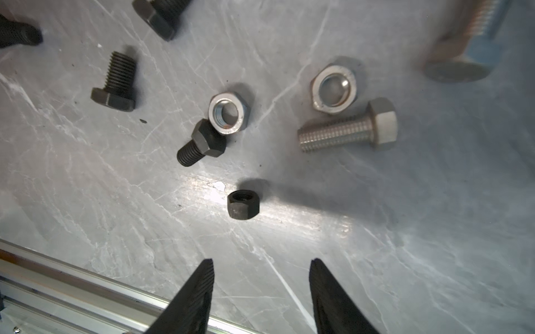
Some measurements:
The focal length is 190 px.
Picture this frame reflected across its horizontal center line. On which side of the silver screw @ (372, 128), left or right, does the silver nut @ (229, 110) land? left
Does the silver screw @ (372, 128) fall inside the left half of the frame? no
